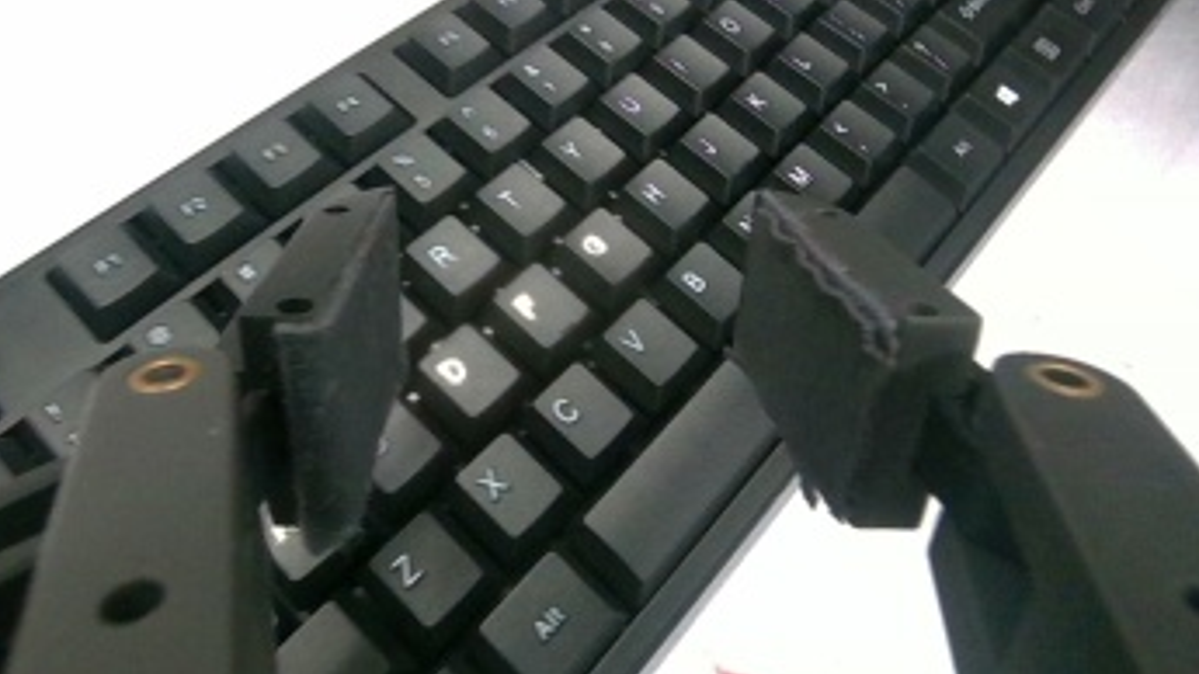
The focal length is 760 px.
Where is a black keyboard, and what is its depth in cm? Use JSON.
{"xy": [856, 53], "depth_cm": 18.0}
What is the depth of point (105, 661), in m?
0.048
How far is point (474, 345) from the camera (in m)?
0.135
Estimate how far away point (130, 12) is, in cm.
19.1
